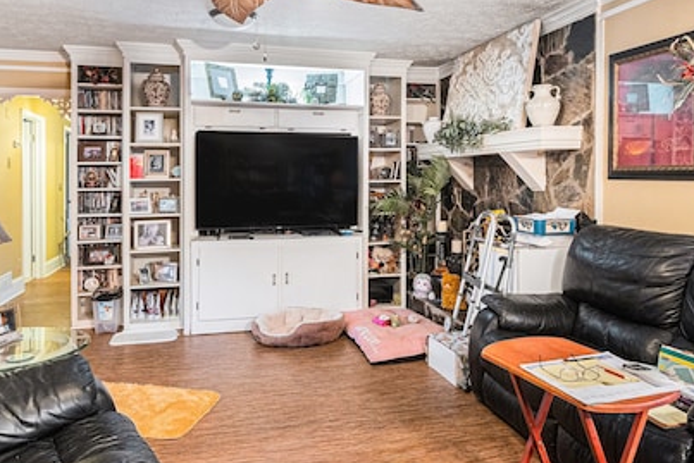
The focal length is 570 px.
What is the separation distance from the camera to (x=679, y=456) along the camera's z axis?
77.5 inches

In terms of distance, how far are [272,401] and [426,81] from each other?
3.94 meters

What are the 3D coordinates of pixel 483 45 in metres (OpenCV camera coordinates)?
(1.19, -1.63, 5.03)

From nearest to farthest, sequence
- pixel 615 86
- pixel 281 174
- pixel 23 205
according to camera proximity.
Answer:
pixel 615 86 < pixel 281 174 < pixel 23 205

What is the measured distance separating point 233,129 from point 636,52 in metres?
3.25

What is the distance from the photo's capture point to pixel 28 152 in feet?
25.0

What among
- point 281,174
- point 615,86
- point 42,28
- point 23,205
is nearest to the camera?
point 615,86

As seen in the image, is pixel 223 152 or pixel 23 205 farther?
pixel 23 205

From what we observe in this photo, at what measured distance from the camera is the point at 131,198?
16.9 feet

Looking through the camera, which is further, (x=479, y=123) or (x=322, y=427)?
(x=479, y=123)

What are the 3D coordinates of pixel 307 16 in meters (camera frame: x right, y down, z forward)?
(-0.29, -1.57, 4.17)

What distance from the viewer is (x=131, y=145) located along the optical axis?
202 inches

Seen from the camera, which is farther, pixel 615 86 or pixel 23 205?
pixel 23 205

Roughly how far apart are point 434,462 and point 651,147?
2.22 m

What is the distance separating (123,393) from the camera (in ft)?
11.8

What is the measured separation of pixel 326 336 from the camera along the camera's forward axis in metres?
4.74

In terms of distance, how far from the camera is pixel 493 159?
5099mm

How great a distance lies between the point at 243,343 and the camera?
15.6ft

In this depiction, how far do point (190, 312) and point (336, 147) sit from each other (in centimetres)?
203

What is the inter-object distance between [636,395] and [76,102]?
195 inches

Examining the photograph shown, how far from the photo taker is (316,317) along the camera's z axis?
4951 millimetres

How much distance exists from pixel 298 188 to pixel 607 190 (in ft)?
8.58

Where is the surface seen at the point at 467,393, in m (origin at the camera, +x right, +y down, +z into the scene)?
(0.77, 1.04, 3.66)
